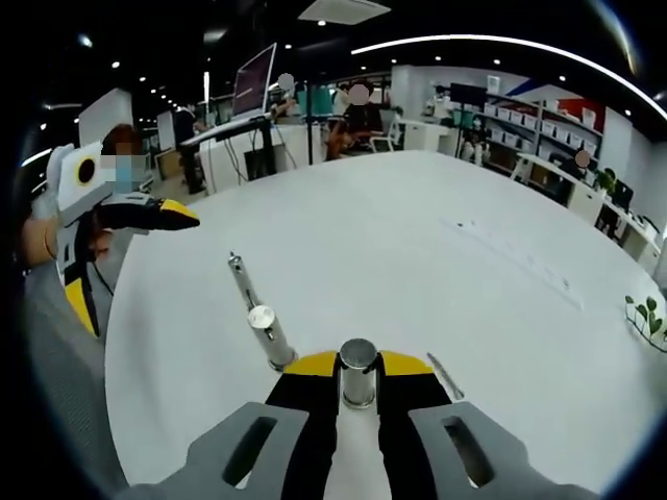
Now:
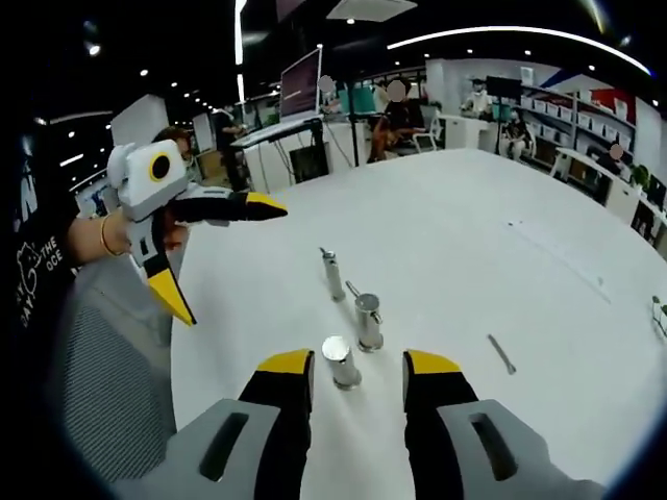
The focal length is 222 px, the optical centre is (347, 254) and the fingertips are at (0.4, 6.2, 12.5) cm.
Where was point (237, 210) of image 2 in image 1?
[153, 218]
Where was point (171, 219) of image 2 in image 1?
[98, 224]
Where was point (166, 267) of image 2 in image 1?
[79, 275]
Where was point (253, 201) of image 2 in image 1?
[166, 209]
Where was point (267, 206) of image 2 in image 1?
[178, 214]
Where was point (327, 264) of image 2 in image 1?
[233, 269]
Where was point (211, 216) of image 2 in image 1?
[131, 223]
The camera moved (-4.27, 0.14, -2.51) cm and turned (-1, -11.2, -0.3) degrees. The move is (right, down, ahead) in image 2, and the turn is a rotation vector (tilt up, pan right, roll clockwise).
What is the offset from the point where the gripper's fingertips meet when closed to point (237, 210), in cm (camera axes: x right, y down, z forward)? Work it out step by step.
In image 1: (153, 218)
Lens distortion: too large to triangulate
Estimated depth ≈ 21.1 cm
Right of the camera ≈ -11.7 cm
Down from the camera ≈ -4.6 cm
From the fingertips = (right, down, depth) − fingertips = (-11.7, -4.6, 21.1) − (0.4, 6.2, 12.5) = (-12.1, -10.8, 8.6) cm
Between the fingers? no
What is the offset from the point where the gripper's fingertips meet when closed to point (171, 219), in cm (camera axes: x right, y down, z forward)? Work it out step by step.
In image 1: (98, 224)
Lens distortion: too large to triangulate
Estimated depth ≈ 18.7 cm
Right of the camera ≈ -19.7 cm
Down from the camera ≈ -3.9 cm
From the fingertips = (right, down, depth) − fingertips = (-19.7, -3.9, 18.7) − (0.4, 6.2, 12.5) = (-20.1, -10.1, 6.2) cm
Between the fingers? no
